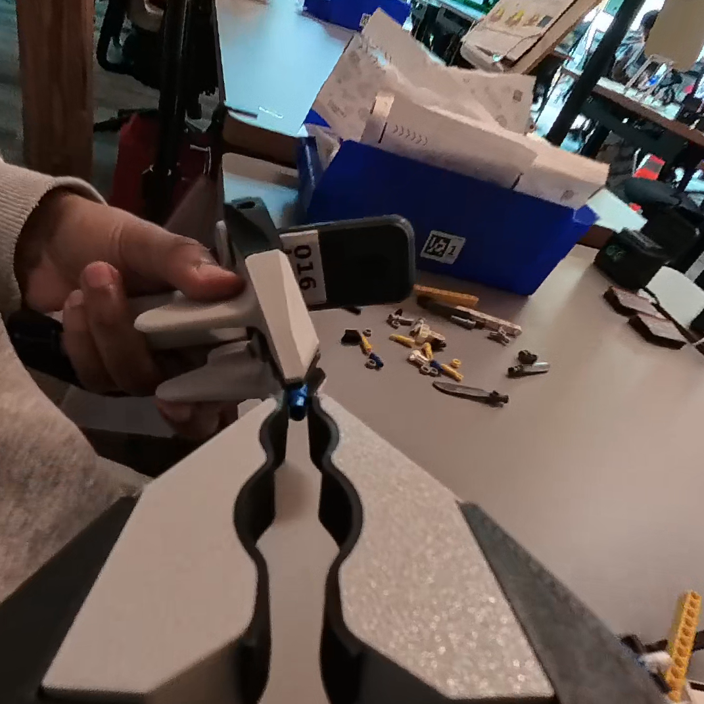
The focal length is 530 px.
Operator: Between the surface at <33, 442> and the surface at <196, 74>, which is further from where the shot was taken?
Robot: the surface at <196, 74>
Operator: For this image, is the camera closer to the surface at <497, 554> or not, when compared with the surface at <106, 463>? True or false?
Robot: true
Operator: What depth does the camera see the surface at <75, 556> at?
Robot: approximately 2.9 in
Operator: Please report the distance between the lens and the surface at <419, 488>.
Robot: approximately 3.8 in
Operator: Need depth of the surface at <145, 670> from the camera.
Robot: approximately 2.3 in
